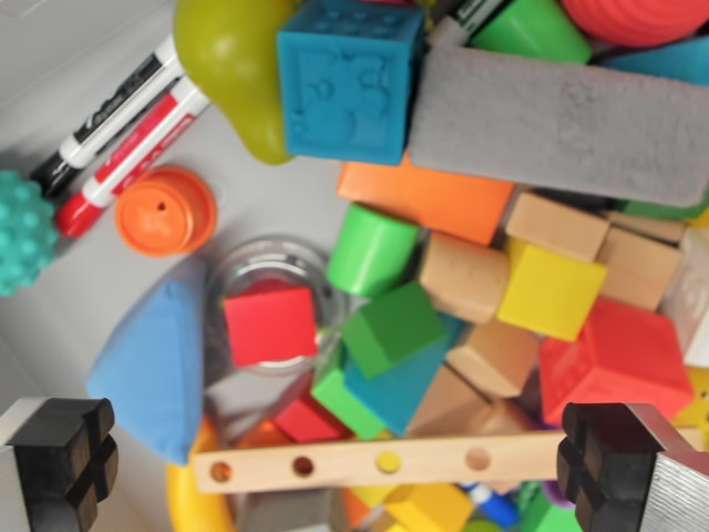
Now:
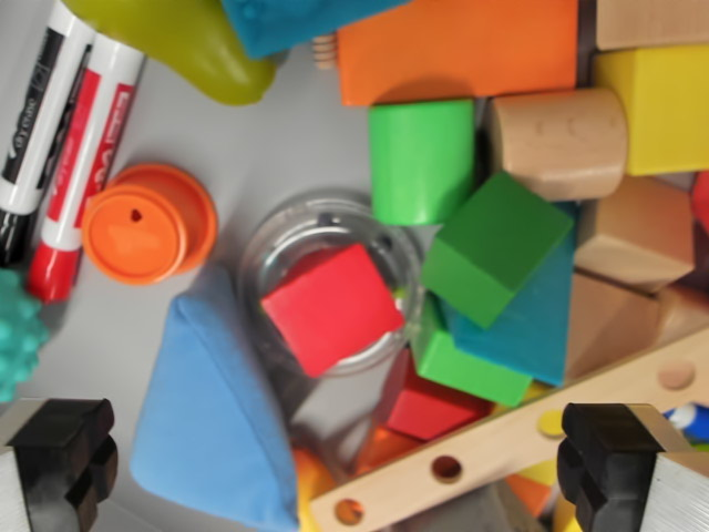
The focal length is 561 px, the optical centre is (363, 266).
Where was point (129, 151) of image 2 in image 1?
[172, 155]
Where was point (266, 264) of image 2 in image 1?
[237, 273]
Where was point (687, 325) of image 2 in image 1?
[502, 429]
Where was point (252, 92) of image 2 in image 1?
[277, 159]
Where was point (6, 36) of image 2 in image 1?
[120, 43]
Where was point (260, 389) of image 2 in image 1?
[199, 361]
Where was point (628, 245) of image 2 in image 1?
[483, 361]
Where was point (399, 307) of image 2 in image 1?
[317, 341]
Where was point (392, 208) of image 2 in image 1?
[339, 275]
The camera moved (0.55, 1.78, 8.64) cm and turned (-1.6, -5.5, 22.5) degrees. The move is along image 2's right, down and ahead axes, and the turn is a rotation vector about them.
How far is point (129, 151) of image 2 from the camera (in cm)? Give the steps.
Match in image 1: (172, 155)
Lens distortion: small
Without the rotation = (172, 155) rotated by (1.6, 5.5, -22.5) degrees = (199, 212)
Parallax in x = 199 - 129 = 70 px
Pixels from centre = 199 - 363 = -164 px
Depth = (focal length * move right - pixels from centre * move ahead) / parallax = (561 * 0.55 - (-164) * 8.64) / 70 = (308.55 - (-1416.96)) / 70 = 1725.51 / 70 = 24.7 cm
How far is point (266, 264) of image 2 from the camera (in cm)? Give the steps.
Match in image 1: (237, 273)
Lens distortion: small
Without the rotation = (237, 273) rotated by (1.6, 5.5, -22.5) degrees = (300, 294)
Parallax in x = 300 - 266 = 34 px
Pixels from centre = 300 - 363 = -63 px
Depth = (focal length * move right - pixels from centre * move ahead) / parallax = (561 * 0.55 - (-63) * 8.64) / 34 = (308.55 - (-544.32)) / 34 = 852.87 / 34 = 25.1 cm
